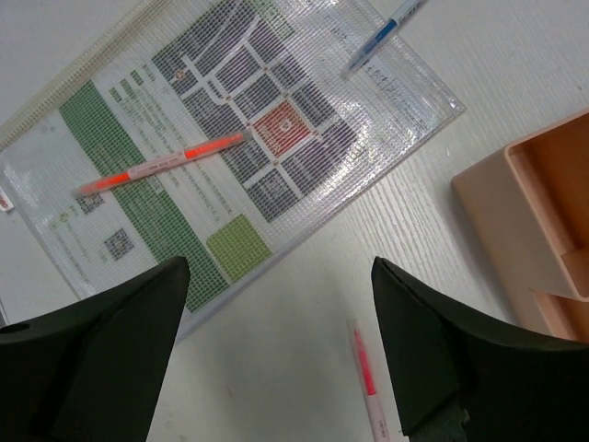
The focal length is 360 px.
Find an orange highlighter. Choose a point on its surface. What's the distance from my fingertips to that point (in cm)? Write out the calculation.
Where the fingertips would meet: at (279, 266), depth ≈ 14.9 cm
Orange highlighter: at (164, 163), depth ≈ 28.4 cm
Ahead = object depth - fingertip depth = 28.4 - 14.9 = 13.5 cm
Right of the fingertips ≈ -9.7 cm
Down from the fingertips ≈ -6.6 cm
Distance = √(ahead² + right² + down²) = √(13.5² + (-9.7)² + (-6.6)²) = 17.9 cm
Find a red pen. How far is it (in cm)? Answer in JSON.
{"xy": [371, 396], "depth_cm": 25.8}
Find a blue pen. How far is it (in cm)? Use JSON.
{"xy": [361, 52], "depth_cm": 27.2}
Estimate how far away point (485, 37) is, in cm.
26.4
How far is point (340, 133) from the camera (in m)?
0.271
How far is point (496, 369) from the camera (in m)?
0.061
